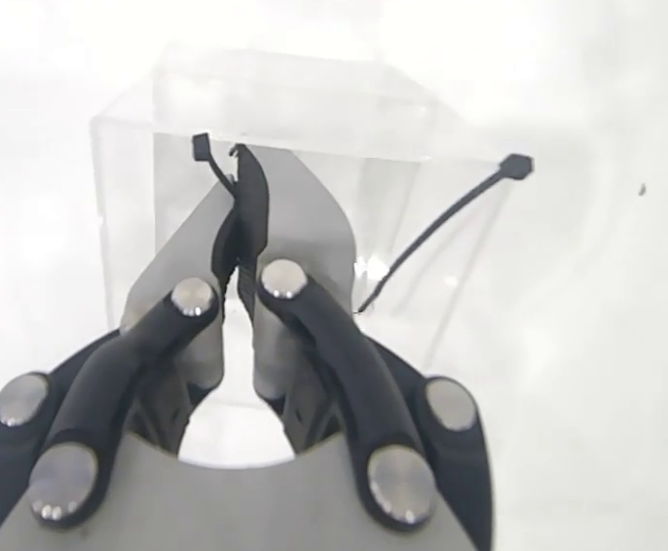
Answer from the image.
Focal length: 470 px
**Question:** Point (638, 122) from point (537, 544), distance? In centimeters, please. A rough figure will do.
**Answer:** roughly 26 cm

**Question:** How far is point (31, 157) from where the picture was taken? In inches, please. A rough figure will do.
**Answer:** roughly 5 in

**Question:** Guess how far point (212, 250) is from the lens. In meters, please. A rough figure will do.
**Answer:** roughly 0.08 m

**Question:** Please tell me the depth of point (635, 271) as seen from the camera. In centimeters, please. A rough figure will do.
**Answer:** roughly 18 cm

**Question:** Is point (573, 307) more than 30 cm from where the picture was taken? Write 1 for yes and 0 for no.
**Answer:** 0

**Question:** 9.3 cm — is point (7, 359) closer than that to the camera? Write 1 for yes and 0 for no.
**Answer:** 0

